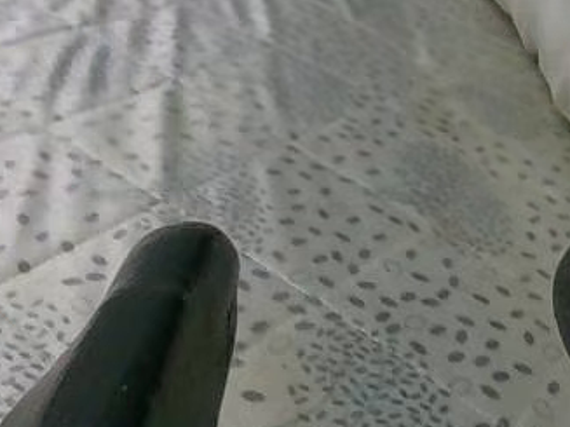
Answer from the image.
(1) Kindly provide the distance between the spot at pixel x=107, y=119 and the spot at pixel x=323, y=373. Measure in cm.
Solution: around 22.5 cm
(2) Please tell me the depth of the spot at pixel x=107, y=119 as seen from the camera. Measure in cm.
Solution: around 44.1 cm
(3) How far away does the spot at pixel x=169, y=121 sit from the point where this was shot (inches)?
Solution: around 17.6 in
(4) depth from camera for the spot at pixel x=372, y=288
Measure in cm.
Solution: around 34.4 cm
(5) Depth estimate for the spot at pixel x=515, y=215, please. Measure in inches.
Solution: around 16.3 in
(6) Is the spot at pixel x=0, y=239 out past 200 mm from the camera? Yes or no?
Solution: yes
